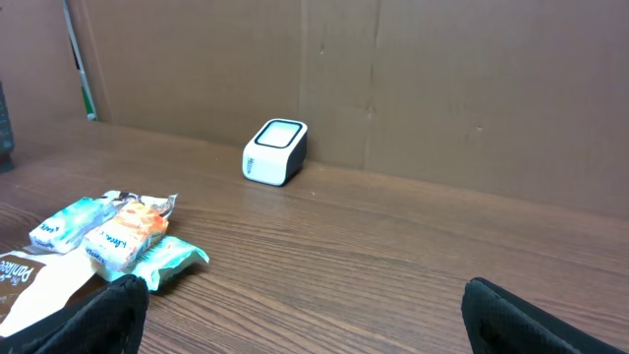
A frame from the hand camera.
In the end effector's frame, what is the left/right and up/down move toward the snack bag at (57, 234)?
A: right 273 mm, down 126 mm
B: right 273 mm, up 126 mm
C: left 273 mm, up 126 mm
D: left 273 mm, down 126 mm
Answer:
D
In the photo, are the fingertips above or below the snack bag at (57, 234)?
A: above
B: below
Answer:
B
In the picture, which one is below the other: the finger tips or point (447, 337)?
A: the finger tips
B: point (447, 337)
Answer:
B
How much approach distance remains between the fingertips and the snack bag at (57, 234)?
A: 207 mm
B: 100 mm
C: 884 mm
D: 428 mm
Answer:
A
